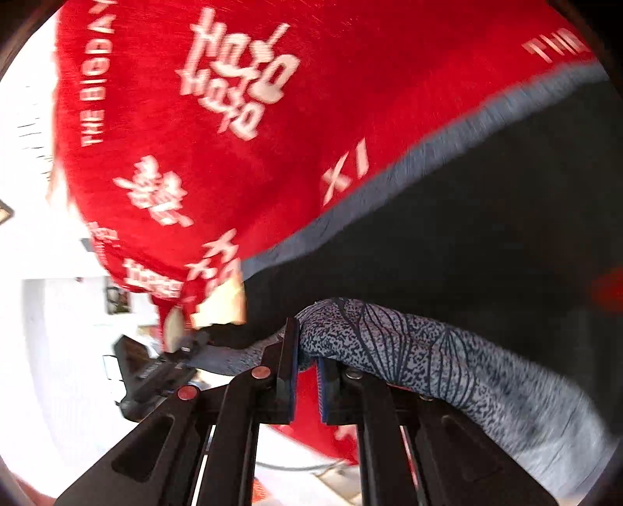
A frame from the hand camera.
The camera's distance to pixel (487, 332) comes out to 0.14 metres.
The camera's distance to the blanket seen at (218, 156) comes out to 0.34 metres.
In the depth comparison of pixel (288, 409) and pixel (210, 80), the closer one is pixel (288, 409).
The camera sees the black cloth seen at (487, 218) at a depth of 0.14 metres.
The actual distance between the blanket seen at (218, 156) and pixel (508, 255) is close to 0.39 metres.
